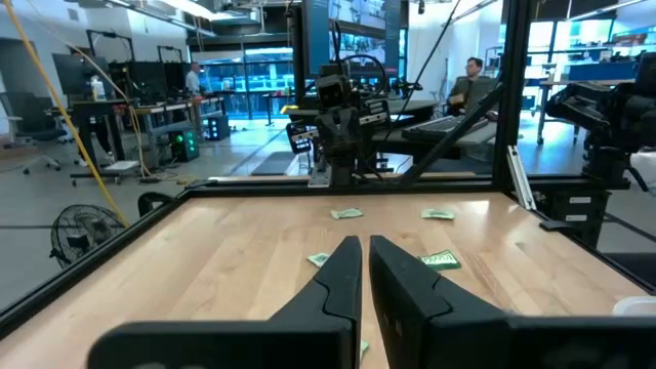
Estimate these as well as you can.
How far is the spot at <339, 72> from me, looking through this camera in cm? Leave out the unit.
64.0

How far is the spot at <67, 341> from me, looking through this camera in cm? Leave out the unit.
34.7

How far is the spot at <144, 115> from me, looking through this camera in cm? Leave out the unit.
431.0

